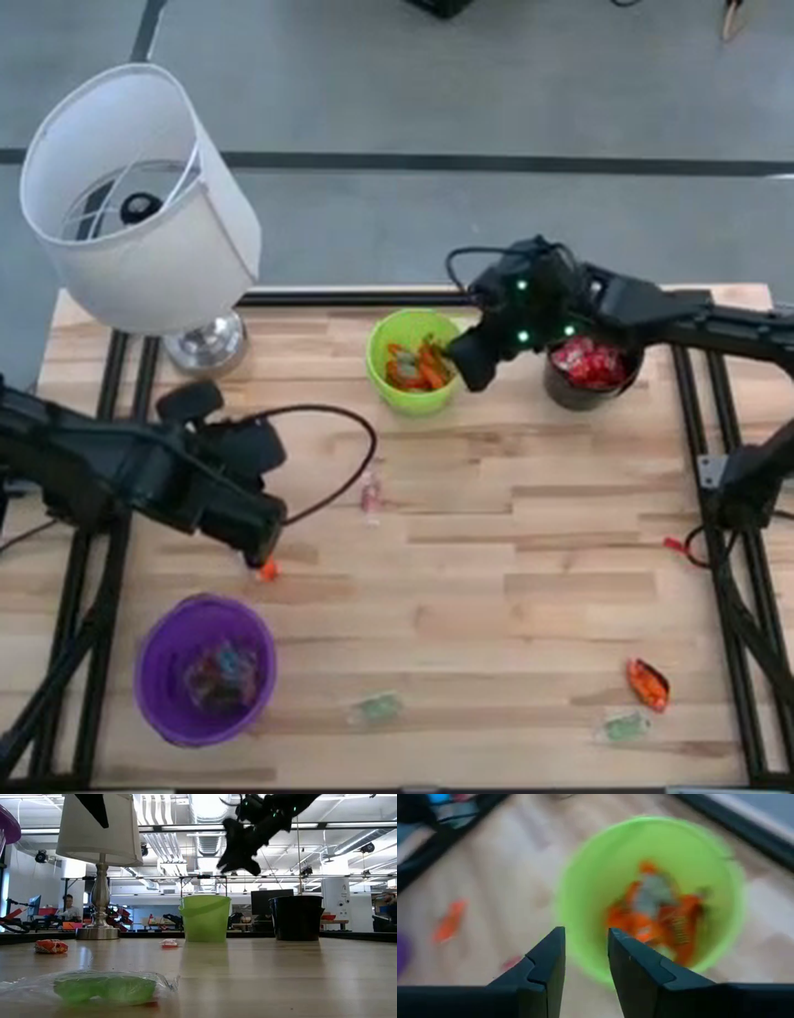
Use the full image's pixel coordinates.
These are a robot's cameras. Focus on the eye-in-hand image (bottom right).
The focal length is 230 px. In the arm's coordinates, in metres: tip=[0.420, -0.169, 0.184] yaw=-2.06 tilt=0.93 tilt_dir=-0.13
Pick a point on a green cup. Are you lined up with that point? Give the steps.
Green cup: pixel (593, 882)
Going straight down, the gripper lands at: (649, 987)
Error right in the picture ≈ -0.032 m
Error up in the picture ≈ 0.102 m
Picture right, in the arm's axes = (cos(yaw), sin(yaw)) = (cos(-2.06), sin(-2.06)) = (-0.470, -0.883)
Picture up, in the arm's axes = (-sin(yaw), cos(yaw)) = (0.883, -0.470)
Move = error right × picture right + error up × picture up = -0.032 × (-0.470, -0.883) + 0.102 × (0.883, -0.470) = (0.105, -0.020) m
Goal = tip + move = (0.420, -0.169) + (0.105, -0.020) = (0.525, -0.189) m
Distance to move = √(0.105² + (-0.020)²) = 0.107 m
Lined up (within 0.02 m)? 0.107 ≥ 0.02, so no
